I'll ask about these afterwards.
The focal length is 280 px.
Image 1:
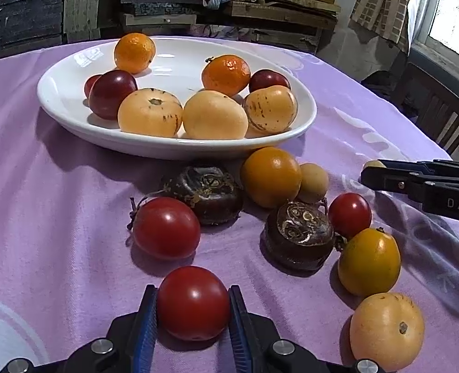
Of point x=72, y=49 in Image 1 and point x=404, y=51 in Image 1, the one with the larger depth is point x=404, y=51 in Image 1.
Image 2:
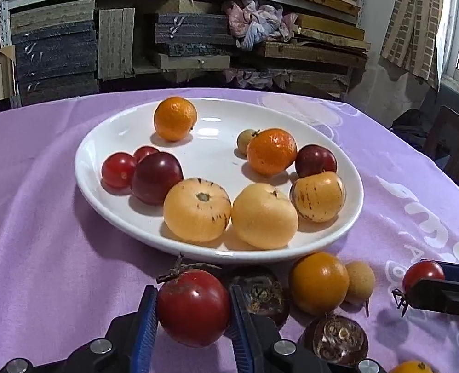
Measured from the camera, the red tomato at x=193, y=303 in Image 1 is 9.8 centimetres away.
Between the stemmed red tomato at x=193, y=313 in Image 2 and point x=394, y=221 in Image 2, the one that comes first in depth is the stemmed red tomato at x=193, y=313 in Image 2.
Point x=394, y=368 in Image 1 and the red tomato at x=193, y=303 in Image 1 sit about 10.3 centimetres from each other.
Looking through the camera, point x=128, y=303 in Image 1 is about 11.7 centimetres away.
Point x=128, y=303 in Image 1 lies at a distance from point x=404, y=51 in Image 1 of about 158.3 centimetres.
